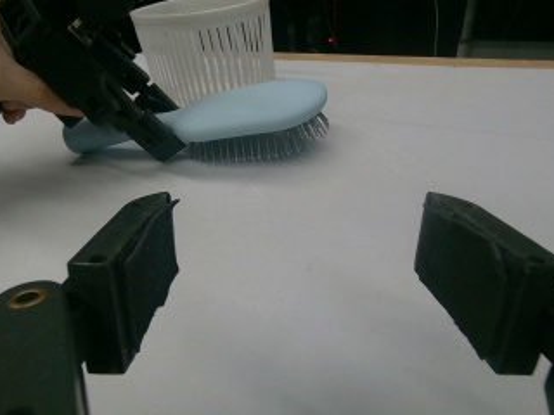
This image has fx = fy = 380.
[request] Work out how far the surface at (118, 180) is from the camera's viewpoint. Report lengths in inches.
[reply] Estimated at 11.1in.
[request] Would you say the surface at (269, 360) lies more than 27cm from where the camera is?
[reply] No.
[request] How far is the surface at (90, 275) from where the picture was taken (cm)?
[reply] Roughly 6.5cm.
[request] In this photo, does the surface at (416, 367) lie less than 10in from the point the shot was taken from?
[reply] Yes.
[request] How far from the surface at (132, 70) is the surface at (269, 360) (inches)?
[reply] roughly 9.3in
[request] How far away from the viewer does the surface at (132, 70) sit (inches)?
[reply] It's about 11.0in away.
